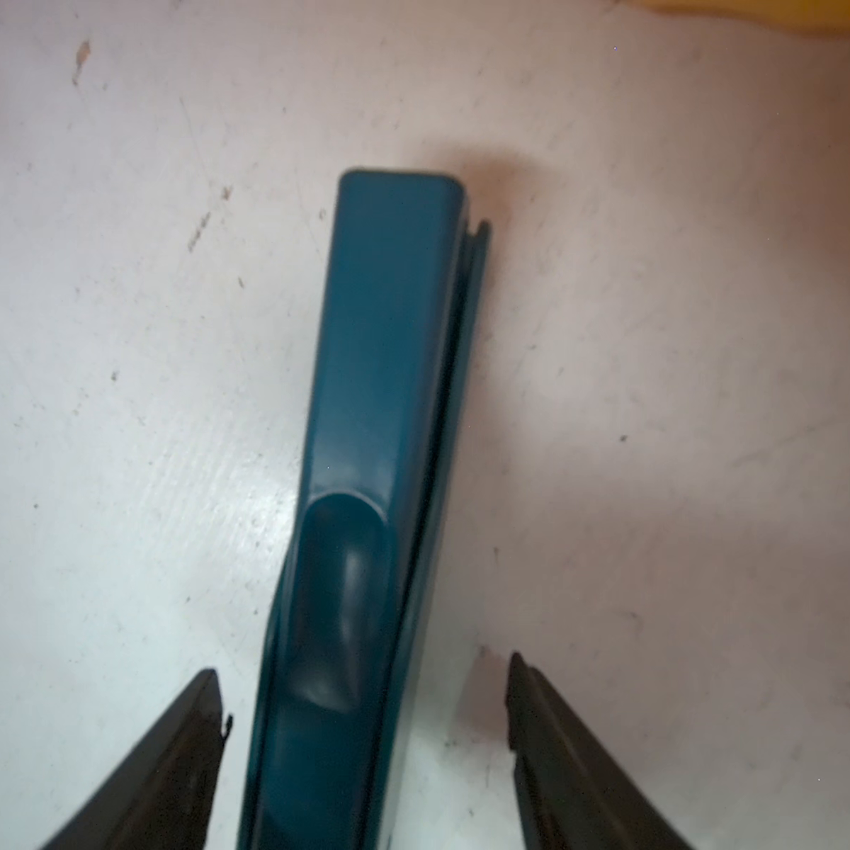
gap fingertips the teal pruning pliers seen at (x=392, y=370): 2.4 in
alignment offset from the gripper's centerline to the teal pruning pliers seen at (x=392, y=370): 0.1 in right, then 2.3 in up
